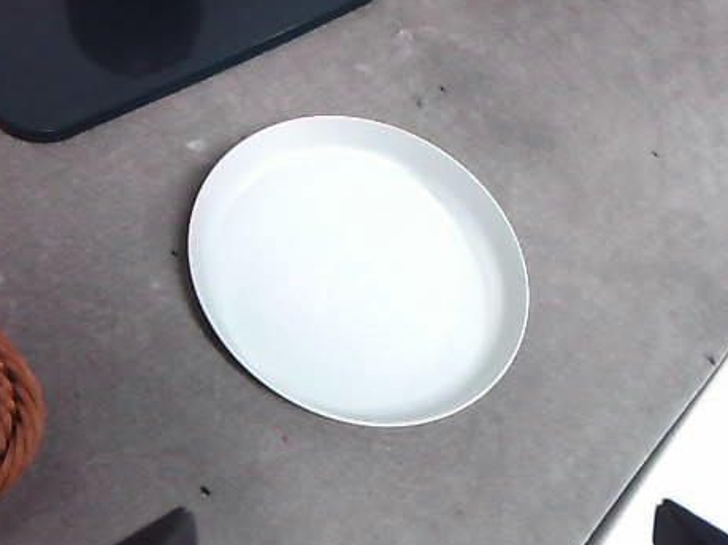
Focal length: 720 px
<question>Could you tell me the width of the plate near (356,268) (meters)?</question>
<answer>Somewhere near 0.189 meters.</answer>
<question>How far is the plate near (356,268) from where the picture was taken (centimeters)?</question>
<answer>The camera is 39.6 centimeters from the plate near (356,268).</answer>
